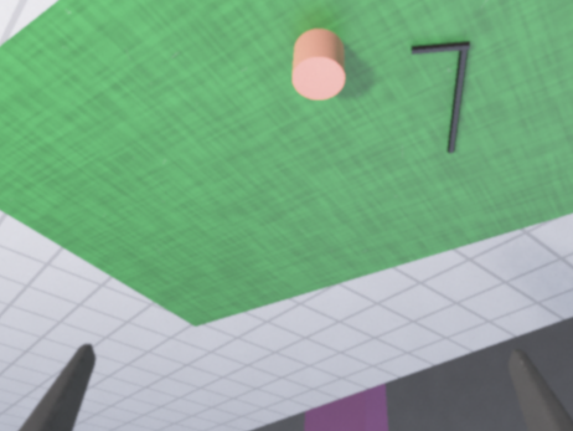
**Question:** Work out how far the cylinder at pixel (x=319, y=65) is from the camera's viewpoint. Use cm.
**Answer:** The cylinder at pixel (x=319, y=65) sits about 27.2 cm away.

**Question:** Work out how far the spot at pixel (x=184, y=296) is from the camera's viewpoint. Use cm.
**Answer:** The spot at pixel (x=184, y=296) sits about 51.5 cm away.

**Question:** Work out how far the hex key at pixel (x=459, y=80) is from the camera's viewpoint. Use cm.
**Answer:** The hex key at pixel (x=459, y=80) sits about 29.9 cm away.

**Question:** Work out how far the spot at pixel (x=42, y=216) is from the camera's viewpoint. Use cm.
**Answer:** The spot at pixel (x=42, y=216) sits about 42.7 cm away.

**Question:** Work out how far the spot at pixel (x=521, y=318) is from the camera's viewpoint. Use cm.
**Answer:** The spot at pixel (x=521, y=318) sits about 51.8 cm away.

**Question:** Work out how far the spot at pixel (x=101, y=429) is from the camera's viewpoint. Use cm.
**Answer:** The spot at pixel (x=101, y=429) sits about 86.5 cm away.

